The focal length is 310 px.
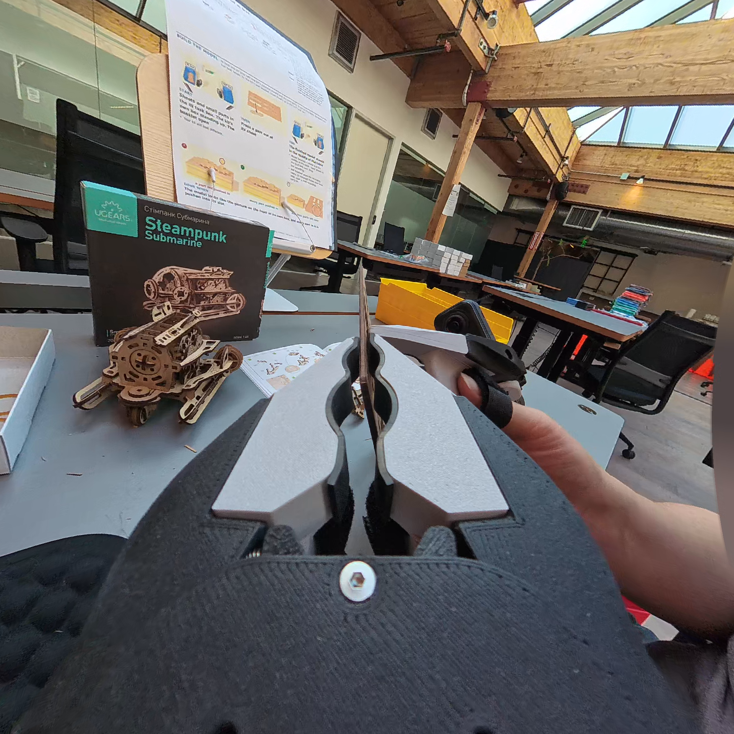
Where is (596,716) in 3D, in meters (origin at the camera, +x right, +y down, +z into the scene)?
(0.028, 0.043, 0.038)

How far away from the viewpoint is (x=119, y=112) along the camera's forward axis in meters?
3.19

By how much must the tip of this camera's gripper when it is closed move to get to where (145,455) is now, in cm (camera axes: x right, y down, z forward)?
(-17.8, 8.6, 9.5)

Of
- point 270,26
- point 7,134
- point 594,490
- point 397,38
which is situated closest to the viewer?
point 594,490

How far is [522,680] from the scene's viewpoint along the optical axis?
0.04 meters

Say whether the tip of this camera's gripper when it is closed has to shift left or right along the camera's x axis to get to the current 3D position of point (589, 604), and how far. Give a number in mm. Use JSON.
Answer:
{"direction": "right", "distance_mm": 37}

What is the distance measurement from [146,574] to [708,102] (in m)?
5.09

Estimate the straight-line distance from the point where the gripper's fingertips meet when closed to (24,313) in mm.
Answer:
482

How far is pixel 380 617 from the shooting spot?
0.05 metres

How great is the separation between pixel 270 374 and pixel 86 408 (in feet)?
0.60

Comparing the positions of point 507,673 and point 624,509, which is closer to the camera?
point 507,673

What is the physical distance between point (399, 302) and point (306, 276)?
423.5 centimetres

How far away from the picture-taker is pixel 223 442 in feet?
0.27

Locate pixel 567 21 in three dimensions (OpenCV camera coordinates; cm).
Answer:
(288.0, -496.6, 442.3)

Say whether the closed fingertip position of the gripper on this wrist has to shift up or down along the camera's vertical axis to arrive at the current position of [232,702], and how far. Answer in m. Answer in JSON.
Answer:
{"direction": "down", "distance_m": 0.057}

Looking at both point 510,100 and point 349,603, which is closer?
point 349,603

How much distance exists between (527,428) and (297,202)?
58.4cm

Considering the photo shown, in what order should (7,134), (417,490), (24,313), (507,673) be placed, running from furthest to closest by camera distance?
(7,134) → (24,313) → (417,490) → (507,673)

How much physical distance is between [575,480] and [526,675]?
0.654 feet

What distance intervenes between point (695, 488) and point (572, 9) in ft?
20.31

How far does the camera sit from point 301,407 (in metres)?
0.09

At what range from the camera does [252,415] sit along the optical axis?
90 millimetres

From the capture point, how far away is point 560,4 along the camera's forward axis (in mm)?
4089

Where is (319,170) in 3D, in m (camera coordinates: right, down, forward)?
(-0.094, -0.390, 0.612)

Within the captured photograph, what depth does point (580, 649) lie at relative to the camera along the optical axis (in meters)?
0.04

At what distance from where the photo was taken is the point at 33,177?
1536mm
